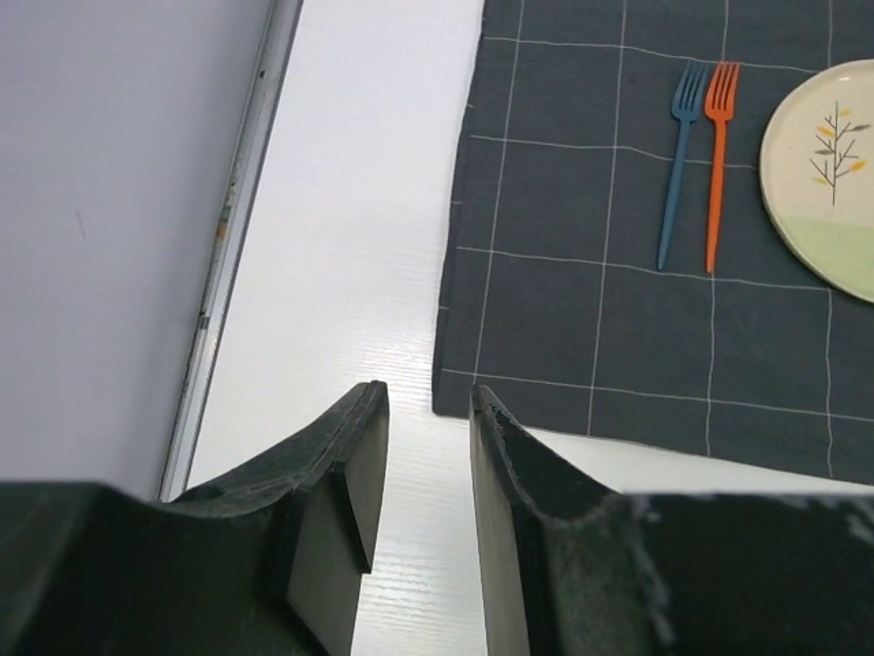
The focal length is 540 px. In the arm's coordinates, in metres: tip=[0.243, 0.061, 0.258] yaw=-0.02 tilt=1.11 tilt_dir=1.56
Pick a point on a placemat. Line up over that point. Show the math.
Placemat: pixel (744, 365)
Where the gripper would land: (450, 431)
Error right in the picture: about 0.219 m
Error up in the picture: about 0.048 m
Picture right, in the arm's axes = (cos(yaw), sin(yaw)) = (cos(-0.02), sin(-0.02)) = (1.000, -0.020)
Picture up, in the arm's axes = (-sin(yaw), cos(yaw)) = (0.020, 1.000)
Move = error right * picture right + error up * picture up = 0.219 * (1.000, -0.020) + 0.048 * (0.020, 1.000) = (0.220, 0.044) m
Goal = tip + move = (0.243, 0.061) + (0.220, 0.044) = (0.463, 0.105) m
Distance to move = sqrt(0.220^2 + 0.044^2) = 0.224 m
Lined up before moving (within 0.02 m)? 0.224 >= 0.02, so no
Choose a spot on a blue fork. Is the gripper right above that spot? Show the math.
Blue fork: pixel (687, 103)
Where the gripper would land: (450, 431)
Error right in the picture: about 0.197 m
Error up in the picture: about 0.267 m
Picture right, in the arm's axes = (cos(yaw), sin(yaw)) = (cos(-0.02), sin(-0.02)) = (1.000, -0.020)
Picture up, in the arm's axes = (-sin(yaw), cos(yaw)) = (0.020, 1.000)
Move = error right * picture right + error up * picture up = 0.197 * (1.000, -0.020) + 0.267 * (0.020, 1.000) = (0.202, 0.263) m
Goal = tip + move = (0.243, 0.061) + (0.202, 0.263) = (0.445, 0.324) m
Distance to move = sqrt(0.202^2 + 0.263^2) = 0.332 m
Lined up (within 0.02 m)? 0.332 >= 0.02, so no
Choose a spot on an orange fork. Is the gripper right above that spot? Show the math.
Orange fork: pixel (724, 85)
Where the gripper would land: (450, 431)
Error right in the picture: about 0.227 m
Error up in the picture: about 0.283 m
Picture right, in the arm's axes = (cos(yaw), sin(yaw)) = (cos(-0.02), sin(-0.02)) = (1.000, -0.020)
Picture up, in the arm's axes = (-sin(yaw), cos(yaw)) = (0.020, 1.000)
Move = error right * picture right + error up * picture up = 0.227 * (1.000, -0.020) + 0.283 * (0.020, 1.000) = (0.233, 0.278) m
Goal = tip + move = (0.243, 0.061) + (0.233, 0.278) = (0.476, 0.339) m
Distance to move = sqrt(0.233^2 + 0.278^2) = 0.363 m
Lined up (within 0.02 m)? 0.363 >= 0.02, so no
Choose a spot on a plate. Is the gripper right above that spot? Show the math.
Plate: pixel (817, 144)
Where the gripper would land: (450, 431)
Error right in the picture: about 0.295 m
Error up in the picture: about 0.227 m
Picture right, in the arm's axes = (cos(yaw), sin(yaw)) = (cos(-0.02), sin(-0.02)) = (1.000, -0.020)
Picture up, in the arm's axes = (-sin(yaw), cos(yaw)) = (0.020, 1.000)
Move = error right * picture right + error up * picture up = 0.295 * (1.000, -0.020) + 0.227 * (0.020, 1.000) = (0.300, 0.221) m
Goal = tip + move = (0.243, 0.061) + (0.300, 0.221) = (0.543, 0.282) m
Distance to move = sqrt(0.300^2 + 0.221^2) = 0.373 m
Lined up (within 0.02 m)? 0.373 >= 0.02, so no
